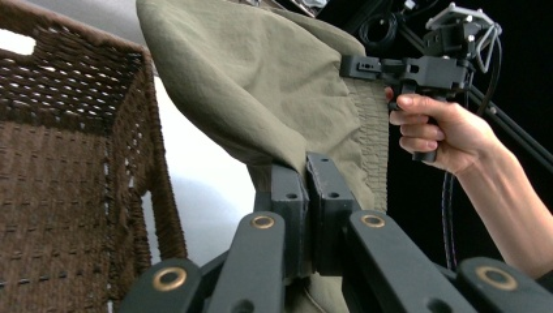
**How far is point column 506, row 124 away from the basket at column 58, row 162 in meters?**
1.270 m

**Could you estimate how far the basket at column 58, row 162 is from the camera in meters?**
0.284 m

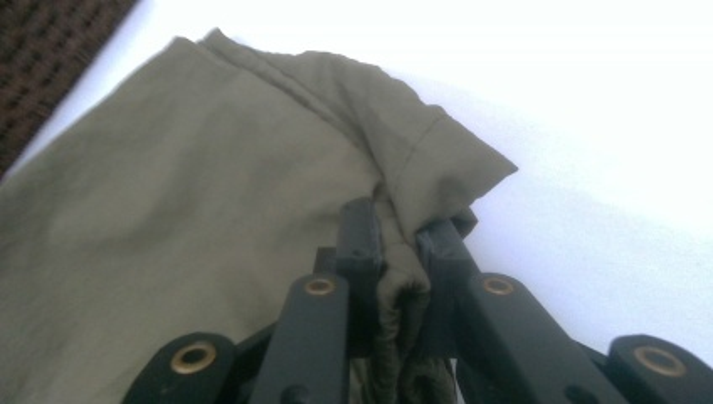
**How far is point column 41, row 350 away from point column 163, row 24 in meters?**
0.231 m

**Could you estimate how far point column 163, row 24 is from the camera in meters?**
0.277 m

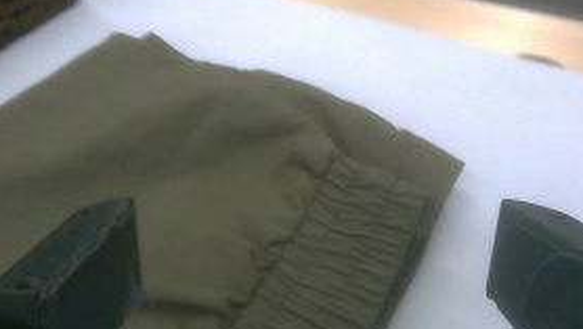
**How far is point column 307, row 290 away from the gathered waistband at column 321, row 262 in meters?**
0.014 m

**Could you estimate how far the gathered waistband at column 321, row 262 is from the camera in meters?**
0.188 m

